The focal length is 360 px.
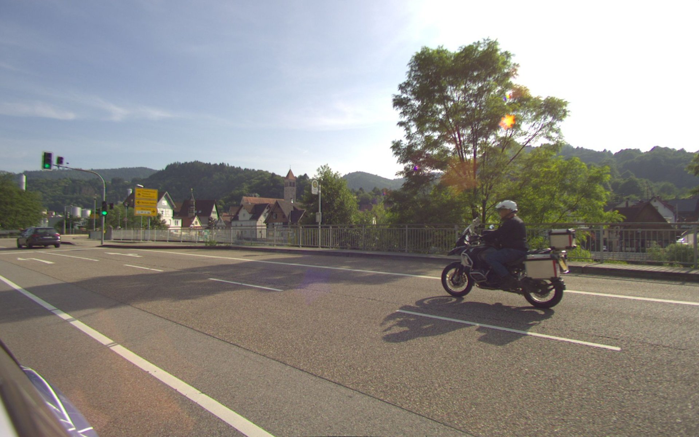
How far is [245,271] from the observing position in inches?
437

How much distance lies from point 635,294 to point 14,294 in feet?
38.6

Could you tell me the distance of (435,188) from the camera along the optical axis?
21867 millimetres

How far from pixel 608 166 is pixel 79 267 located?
2054cm

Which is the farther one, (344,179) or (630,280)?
(344,179)

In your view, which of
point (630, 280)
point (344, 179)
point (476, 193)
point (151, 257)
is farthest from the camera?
point (344, 179)

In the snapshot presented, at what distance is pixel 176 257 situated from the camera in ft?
54.5

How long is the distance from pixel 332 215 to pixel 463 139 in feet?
40.6

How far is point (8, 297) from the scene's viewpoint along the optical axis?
7746 mm

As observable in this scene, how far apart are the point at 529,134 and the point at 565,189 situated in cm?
546

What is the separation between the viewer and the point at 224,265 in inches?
517

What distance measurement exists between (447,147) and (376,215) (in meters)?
7.29

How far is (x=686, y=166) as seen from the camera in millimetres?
16254

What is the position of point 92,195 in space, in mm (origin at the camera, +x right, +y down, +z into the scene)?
(-29070, -2412, 41992)

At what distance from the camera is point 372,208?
26.7 metres

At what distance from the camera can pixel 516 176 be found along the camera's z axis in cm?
1821

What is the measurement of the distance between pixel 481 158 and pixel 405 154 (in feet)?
21.5

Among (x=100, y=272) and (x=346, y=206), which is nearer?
(x=100, y=272)

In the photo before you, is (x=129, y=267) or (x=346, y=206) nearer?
(x=129, y=267)

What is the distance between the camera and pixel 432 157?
1717 cm

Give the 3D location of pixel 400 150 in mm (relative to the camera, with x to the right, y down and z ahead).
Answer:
(2935, -3372, 19015)

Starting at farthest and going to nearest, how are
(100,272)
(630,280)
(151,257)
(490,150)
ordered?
(490,150), (151,257), (100,272), (630,280)

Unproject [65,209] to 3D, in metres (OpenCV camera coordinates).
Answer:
(-44.12, -1.23, 57.48)
